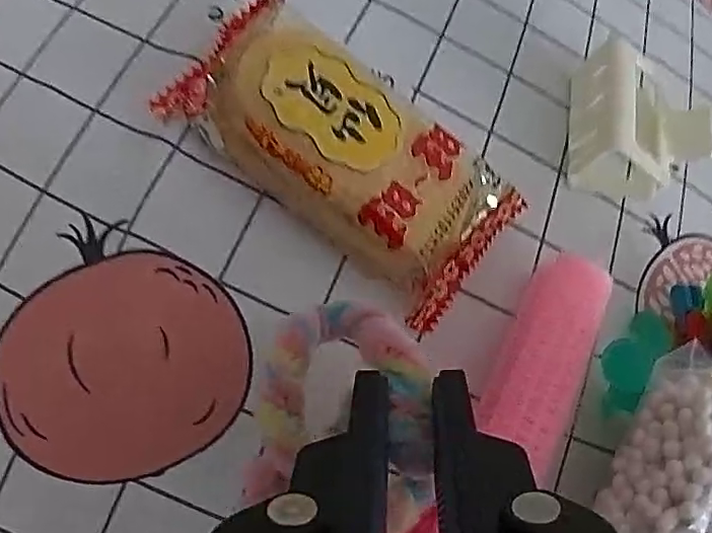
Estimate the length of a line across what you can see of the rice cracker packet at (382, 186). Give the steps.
True size ≈ 9.7 cm
Edge pixels: (214, 45), (475, 264)
Apparent size = √((475 − 214)² + (264 − 45)²) = 341 px
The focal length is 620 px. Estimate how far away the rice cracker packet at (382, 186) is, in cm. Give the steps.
Depth = focal length × true size ÷ apparent size = 620 × 9.7 ÷ 341 = 17.6 cm
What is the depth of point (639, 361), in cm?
17.3
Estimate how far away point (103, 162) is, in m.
0.163
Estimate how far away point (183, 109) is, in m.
0.159
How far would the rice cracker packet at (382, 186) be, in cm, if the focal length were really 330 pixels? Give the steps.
Depth = focal length × true size ÷ apparent size = 330 × 9.7 ÷ 341 = 9.4 cm
